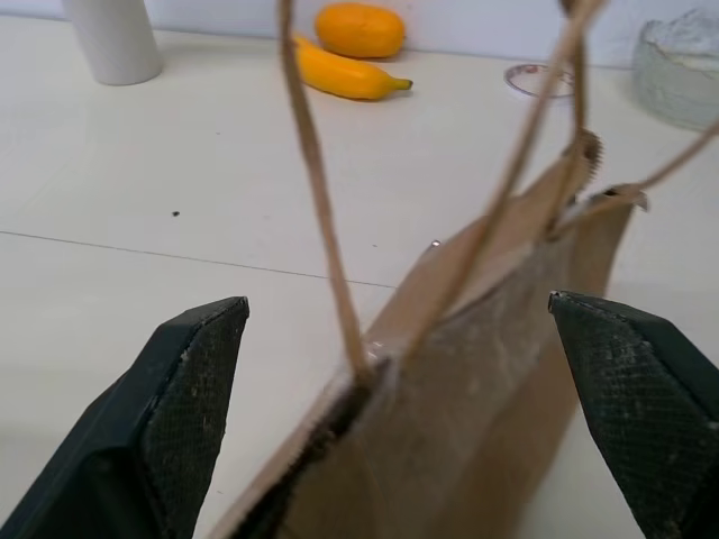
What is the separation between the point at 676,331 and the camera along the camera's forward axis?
0.245 feet

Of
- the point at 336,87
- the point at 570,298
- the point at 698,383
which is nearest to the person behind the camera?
the point at 698,383

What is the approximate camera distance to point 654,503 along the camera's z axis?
0.069 metres

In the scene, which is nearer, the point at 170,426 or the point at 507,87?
the point at 170,426

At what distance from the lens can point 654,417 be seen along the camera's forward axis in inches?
2.71

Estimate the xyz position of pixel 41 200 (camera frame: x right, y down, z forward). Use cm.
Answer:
(-25.8, -5.7, 36.2)

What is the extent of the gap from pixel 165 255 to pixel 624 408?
308mm

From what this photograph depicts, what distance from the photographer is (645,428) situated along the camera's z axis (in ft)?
0.232

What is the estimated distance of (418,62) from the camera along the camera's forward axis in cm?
57.5

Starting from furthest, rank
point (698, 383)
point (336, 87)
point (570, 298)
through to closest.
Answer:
point (336, 87), point (570, 298), point (698, 383)

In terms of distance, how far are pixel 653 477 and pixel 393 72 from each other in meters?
0.556

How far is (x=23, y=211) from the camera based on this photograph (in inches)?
13.88

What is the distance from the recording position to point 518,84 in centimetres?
52.8

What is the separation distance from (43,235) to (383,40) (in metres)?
0.429

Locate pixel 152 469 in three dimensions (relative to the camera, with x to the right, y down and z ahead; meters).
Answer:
(-0.028, 0.028, 0.061)

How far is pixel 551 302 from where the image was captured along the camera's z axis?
0.105 m

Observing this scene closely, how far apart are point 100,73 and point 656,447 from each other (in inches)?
23.86

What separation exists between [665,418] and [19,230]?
0.410 meters

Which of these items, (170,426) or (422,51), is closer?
(170,426)

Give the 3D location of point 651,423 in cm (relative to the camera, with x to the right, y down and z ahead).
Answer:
(4.7, 2.5, 7.0)

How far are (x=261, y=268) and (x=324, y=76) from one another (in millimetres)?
271

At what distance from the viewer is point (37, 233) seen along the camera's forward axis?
0.335 m

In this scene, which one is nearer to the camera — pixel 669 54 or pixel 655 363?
pixel 655 363
